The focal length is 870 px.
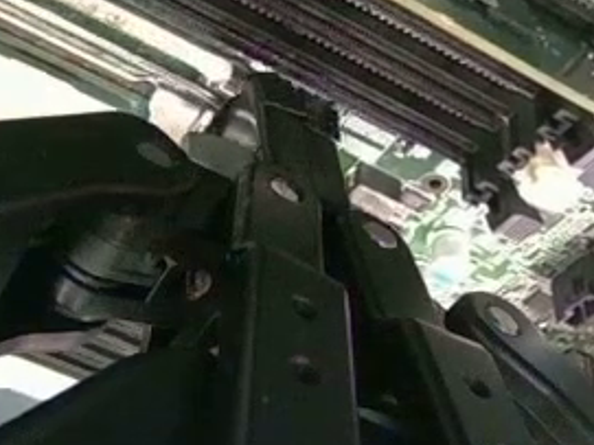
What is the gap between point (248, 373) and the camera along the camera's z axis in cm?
7.8

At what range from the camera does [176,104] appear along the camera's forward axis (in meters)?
0.162

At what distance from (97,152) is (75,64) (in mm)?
57

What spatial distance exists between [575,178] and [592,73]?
2.5 cm

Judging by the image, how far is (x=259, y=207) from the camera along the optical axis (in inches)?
4.49

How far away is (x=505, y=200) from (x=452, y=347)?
64 millimetres

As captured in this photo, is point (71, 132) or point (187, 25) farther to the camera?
point (187, 25)

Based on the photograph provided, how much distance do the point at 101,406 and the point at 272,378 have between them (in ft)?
0.050

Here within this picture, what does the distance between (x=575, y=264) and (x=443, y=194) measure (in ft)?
0.112

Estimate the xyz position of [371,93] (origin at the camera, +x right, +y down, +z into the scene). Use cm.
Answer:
(1.3, -2.3, 15.8)

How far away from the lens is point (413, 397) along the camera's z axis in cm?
9.5

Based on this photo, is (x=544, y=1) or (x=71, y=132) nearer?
(x=71, y=132)

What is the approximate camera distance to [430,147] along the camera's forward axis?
16.7cm

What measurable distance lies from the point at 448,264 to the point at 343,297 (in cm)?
10.0

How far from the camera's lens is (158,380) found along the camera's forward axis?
3.22 inches

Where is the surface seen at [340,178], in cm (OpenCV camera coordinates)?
(0.7, -0.7, 13.6)

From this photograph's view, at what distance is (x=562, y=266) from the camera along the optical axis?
194 millimetres

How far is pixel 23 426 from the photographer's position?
0.231 feet

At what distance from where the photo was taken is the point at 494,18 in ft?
0.450

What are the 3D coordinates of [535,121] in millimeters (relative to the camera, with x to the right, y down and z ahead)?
(40, -17, 151)
